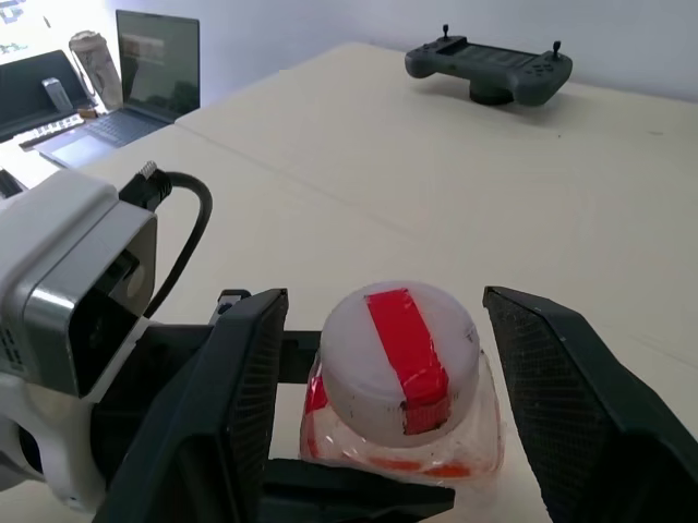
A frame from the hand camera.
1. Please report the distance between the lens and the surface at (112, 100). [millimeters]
1078 millimeters.
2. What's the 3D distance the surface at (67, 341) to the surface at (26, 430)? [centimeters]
6.5 centimeters.
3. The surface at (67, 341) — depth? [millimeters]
92 millimeters.
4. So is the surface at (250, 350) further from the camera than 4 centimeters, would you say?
Yes.
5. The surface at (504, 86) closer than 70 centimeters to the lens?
Yes.
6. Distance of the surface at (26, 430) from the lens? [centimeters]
13.2 centimeters.
